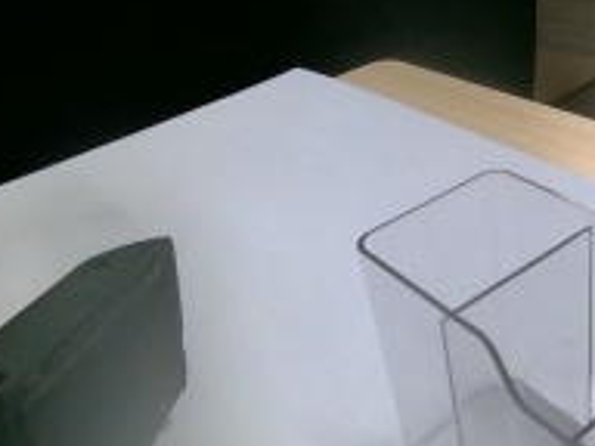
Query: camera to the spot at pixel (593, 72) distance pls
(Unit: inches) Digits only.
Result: 77.5
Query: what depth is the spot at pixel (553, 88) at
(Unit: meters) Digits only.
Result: 1.870
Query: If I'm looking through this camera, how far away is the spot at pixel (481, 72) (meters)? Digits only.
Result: 1.275
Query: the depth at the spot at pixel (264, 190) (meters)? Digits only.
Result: 0.464
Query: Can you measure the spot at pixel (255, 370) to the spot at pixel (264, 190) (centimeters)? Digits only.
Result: 17.1
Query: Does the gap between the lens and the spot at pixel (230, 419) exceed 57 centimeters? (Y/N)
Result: N.
